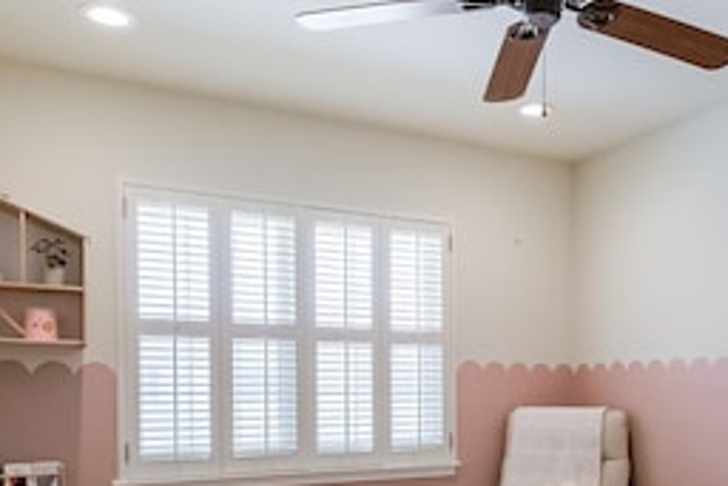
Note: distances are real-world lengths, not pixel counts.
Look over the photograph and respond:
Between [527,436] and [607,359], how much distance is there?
68 centimetres

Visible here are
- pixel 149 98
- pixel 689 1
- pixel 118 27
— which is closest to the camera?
pixel 689 1

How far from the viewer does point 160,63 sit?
3.93 metres

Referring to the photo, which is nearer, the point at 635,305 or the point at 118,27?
the point at 118,27

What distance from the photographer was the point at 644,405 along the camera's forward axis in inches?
168

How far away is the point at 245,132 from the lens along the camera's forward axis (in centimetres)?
437

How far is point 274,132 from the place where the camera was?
4.42 m

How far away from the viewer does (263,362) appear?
13.8ft

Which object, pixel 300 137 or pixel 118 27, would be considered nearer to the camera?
pixel 118 27

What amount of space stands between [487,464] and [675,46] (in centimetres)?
278

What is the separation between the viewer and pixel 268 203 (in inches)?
171

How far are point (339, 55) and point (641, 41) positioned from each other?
1.50 metres

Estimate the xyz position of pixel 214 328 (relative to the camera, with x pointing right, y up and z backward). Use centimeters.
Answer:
(-69, -43, -413)

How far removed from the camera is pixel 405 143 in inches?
185

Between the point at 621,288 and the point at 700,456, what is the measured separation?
3.71 feet

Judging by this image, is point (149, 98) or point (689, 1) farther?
point (149, 98)

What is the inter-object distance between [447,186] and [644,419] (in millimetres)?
1713

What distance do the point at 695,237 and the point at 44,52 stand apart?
3070 mm

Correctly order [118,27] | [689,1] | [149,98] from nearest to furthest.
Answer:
[689,1], [118,27], [149,98]

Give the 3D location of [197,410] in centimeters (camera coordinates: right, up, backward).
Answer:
(-77, -82, -405)

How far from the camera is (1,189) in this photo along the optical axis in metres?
3.92

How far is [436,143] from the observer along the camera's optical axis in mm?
4770

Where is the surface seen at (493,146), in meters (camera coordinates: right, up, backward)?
(0.78, 0.54, -4.87)
